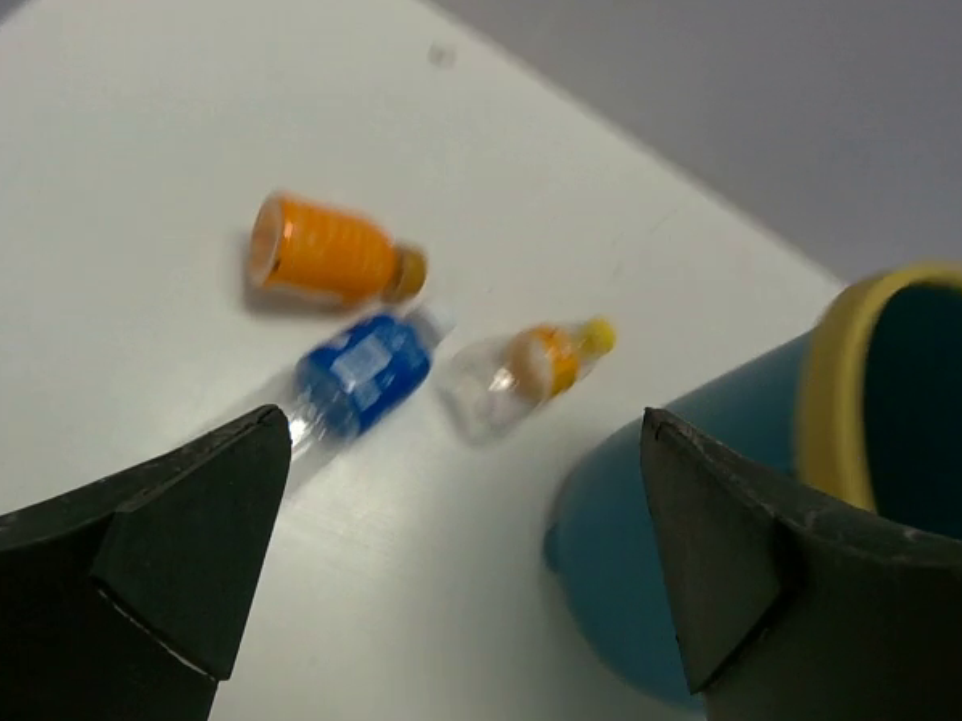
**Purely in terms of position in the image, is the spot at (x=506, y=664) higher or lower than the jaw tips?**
lower

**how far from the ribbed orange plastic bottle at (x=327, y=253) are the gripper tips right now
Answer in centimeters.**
28.7

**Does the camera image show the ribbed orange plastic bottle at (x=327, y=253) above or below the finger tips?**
above

